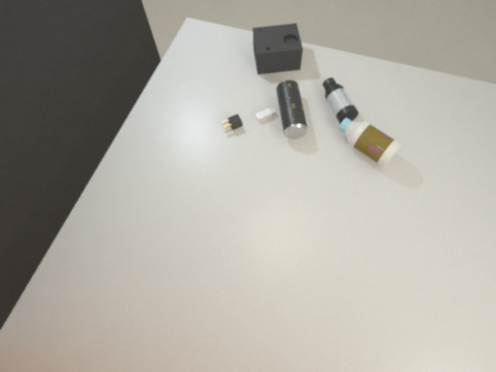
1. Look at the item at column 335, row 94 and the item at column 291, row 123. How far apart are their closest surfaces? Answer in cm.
5.7
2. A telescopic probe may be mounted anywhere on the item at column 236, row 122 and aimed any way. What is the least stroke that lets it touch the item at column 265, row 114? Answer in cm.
3.9
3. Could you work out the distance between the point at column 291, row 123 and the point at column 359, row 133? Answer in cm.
14.5
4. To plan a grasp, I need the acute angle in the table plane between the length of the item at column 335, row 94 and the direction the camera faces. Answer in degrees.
15
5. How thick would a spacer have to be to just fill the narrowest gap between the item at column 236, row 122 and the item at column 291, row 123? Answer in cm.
8.8
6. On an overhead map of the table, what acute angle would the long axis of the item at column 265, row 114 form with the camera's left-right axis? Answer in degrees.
26
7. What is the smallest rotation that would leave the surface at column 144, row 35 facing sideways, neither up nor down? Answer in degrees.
0
